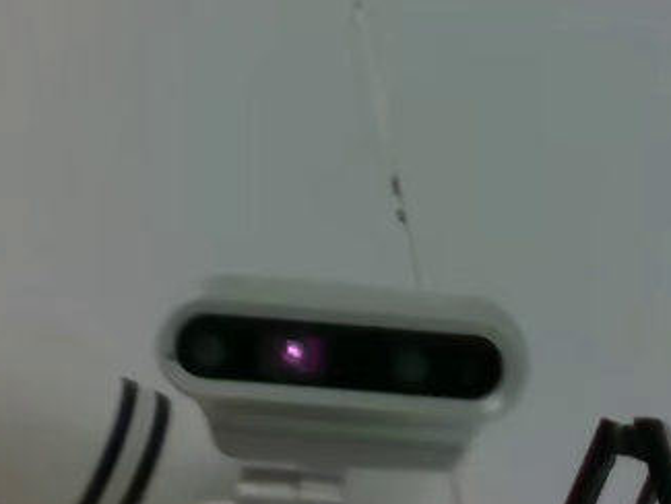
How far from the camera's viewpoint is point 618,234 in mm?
725

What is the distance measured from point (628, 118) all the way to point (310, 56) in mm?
189

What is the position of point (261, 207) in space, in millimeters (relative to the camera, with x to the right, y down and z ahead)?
(-42, -25, 709)

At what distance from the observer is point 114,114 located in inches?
27.48

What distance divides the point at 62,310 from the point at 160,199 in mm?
81

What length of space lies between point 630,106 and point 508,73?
0.246ft

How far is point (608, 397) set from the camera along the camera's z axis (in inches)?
28.92

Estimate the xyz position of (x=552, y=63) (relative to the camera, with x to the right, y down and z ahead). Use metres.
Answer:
(0.125, -0.109, 0.712)

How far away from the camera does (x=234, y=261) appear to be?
0.71m

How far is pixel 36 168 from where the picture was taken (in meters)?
0.70

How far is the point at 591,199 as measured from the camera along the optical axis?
722mm

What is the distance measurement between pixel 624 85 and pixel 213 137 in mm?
239

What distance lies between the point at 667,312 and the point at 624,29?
0.17 m

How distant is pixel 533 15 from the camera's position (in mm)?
708

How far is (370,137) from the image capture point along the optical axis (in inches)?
27.94

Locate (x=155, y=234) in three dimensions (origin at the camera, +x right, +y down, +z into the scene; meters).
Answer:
(-0.100, -0.010, 0.707)

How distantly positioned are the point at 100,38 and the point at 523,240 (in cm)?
26.4

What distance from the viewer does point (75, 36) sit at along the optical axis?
0.69 meters
